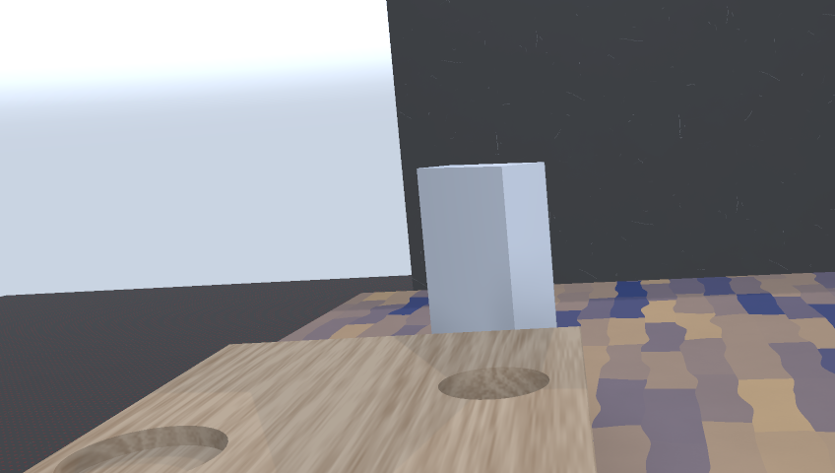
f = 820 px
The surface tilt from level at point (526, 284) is 90°.
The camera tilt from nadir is 84°.
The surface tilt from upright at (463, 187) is 0°.
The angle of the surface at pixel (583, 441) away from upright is 90°.
